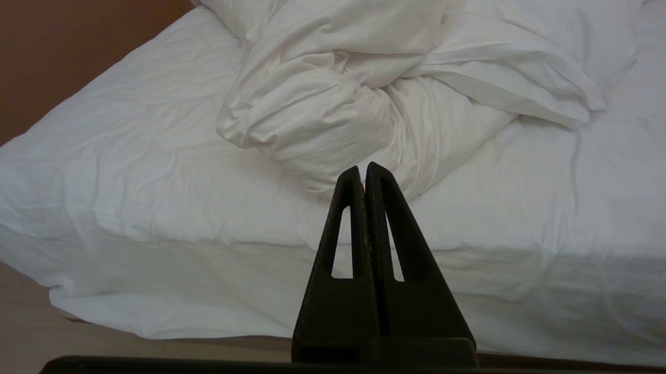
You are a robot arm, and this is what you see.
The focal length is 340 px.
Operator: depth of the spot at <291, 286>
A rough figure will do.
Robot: 521 mm
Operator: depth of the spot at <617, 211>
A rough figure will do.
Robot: 430 mm
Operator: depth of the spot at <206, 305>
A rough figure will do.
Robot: 592 mm
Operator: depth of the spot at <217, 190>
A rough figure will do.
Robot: 498 mm
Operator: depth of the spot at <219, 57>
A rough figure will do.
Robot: 835 mm
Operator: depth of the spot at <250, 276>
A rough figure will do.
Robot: 515 mm
